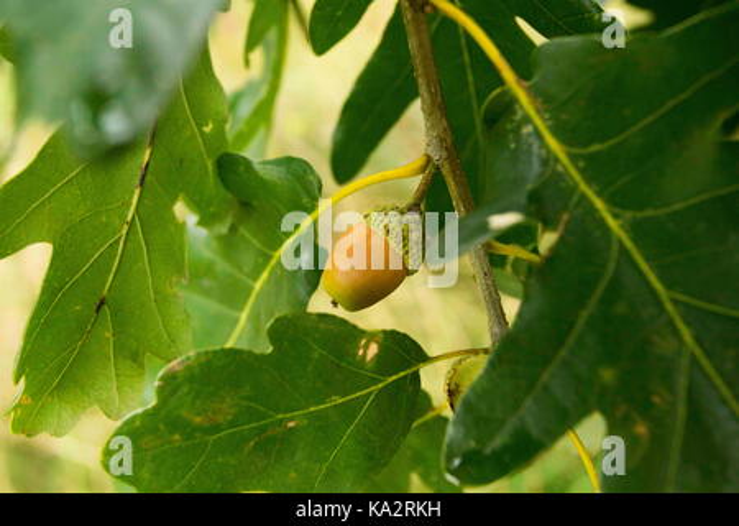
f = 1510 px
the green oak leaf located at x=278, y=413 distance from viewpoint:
28.7 cm.
